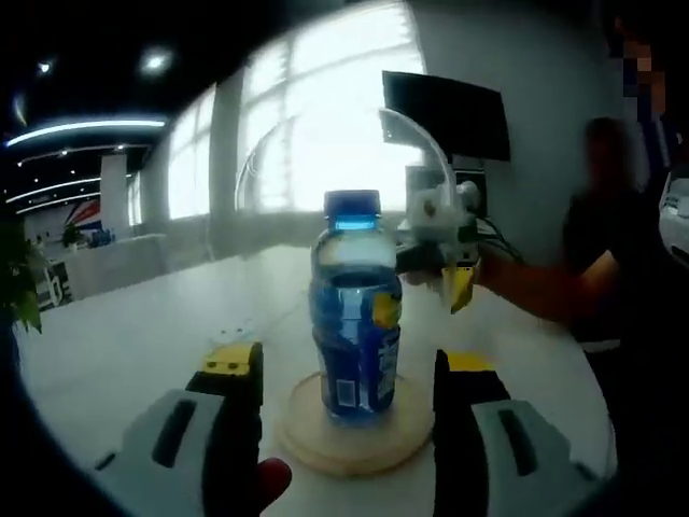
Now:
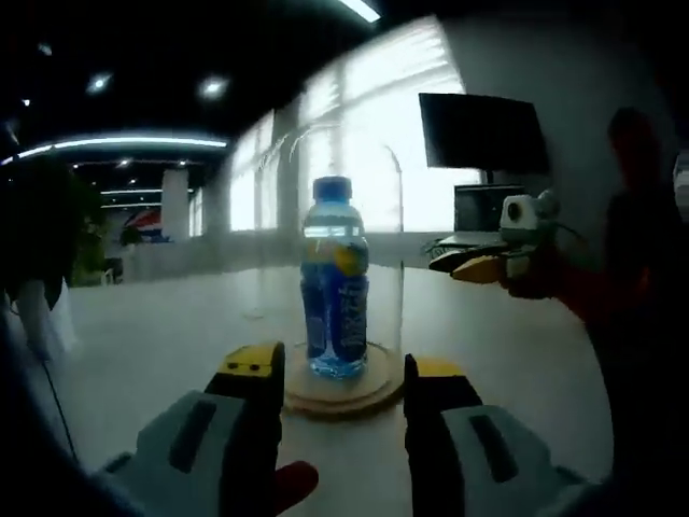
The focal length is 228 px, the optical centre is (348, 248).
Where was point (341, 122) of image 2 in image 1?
[290, 97]
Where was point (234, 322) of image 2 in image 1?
[202, 353]
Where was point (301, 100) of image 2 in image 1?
[245, 73]
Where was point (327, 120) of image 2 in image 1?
[273, 94]
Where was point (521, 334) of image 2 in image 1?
[510, 333]
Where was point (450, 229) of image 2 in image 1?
[402, 210]
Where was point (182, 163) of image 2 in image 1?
[120, 147]
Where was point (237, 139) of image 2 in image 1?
[176, 117]
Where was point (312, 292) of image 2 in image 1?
[340, 353]
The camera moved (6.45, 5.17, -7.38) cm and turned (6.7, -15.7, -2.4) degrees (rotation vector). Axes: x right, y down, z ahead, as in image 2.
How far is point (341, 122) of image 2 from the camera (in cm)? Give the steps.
In image 1: (290, 97)
Lens distortion: too large to triangulate
Depth by eye ≈ 187.0 cm
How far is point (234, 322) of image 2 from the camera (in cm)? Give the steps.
In image 1: (202, 353)
Lens distortion: too large to triangulate
Depth by eye ≈ 39.3 cm
